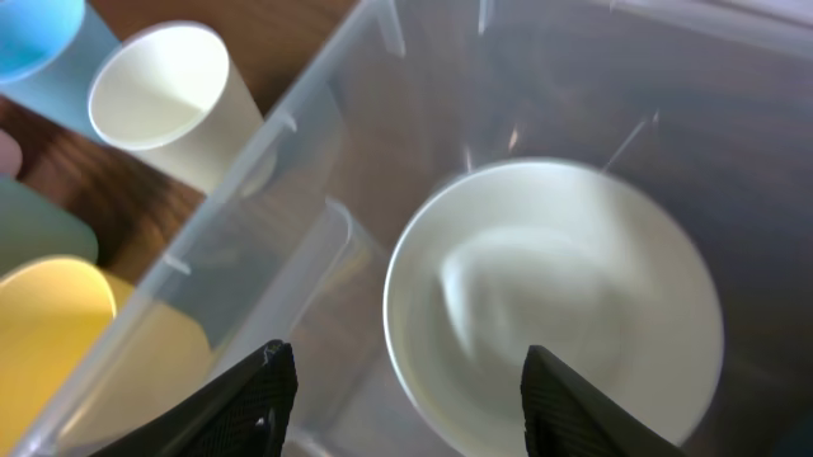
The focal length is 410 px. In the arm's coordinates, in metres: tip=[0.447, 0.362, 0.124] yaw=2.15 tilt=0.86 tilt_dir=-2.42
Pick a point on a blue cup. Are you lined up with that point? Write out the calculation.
Blue cup: at (38, 86)
Where the gripper would land if it went straight down: (431, 390)
Gap right in the picture: about -0.210 m
Gap up in the picture: about 0.153 m
Picture right, in the arm's axes = (cos(yaw), sin(yaw)) = (cos(2.15), sin(2.15)) = (-0.547, 0.837)
Picture up, in the arm's axes = (-sin(yaw), cos(yaw)) = (-0.837, -0.547)
Move = gap right * picture right + gap up * picture up = -0.210 * (-0.547, 0.837) + 0.153 * (-0.837, -0.547) = (-0.013, -0.259) m
New position = tip + move = (0.447, 0.362) + (-0.013, -0.259) = (0.434, 0.103) m
Distance to move = sqrt((-0.013)^2 + (-0.259)^2) = 0.259 m
Lined up (within 0.02 m)? 0.259 >= 0.02, so no
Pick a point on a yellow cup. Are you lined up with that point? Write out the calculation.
Yellow cup: at (64, 297)
Where the gripper would land if it went straight down: (431, 390)
Gap right in the picture: about -0.166 m
Gap up in the picture: about 0.038 m
Picture right, in the arm's axes = (cos(yaw), sin(yaw)) = (cos(2.15), sin(2.15)) = (-0.547, 0.837)
Picture up, in the arm's axes = (-sin(yaw), cos(yaw)) = (-0.837, -0.547)
Move = gap right * picture right + gap up * picture up = -0.166 * (-0.547, 0.837) + 0.038 * (-0.837, -0.547) = (0.059, -0.160) m
New position = tip + move = (0.447, 0.362) + (0.059, -0.160) = (0.506, 0.202) m
Distance to move = sqrt(0.059^2 + (-0.160)^2) = 0.171 m
Lined up (within 0.02 m)? 0.171 >= 0.02, so no
